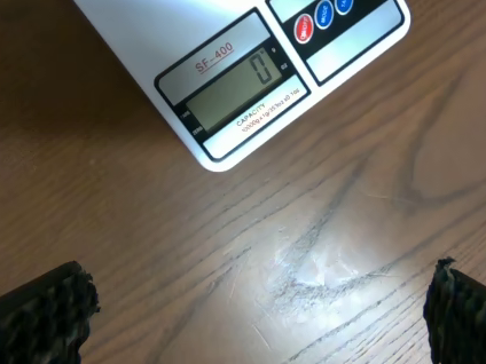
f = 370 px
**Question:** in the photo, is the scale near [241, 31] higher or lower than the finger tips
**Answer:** higher

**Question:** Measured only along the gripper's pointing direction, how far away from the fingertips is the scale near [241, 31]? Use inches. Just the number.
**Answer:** 5.3

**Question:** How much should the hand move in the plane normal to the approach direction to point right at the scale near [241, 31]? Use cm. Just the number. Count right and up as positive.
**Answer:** -1.1, 4.6

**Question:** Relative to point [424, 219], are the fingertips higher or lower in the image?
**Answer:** lower

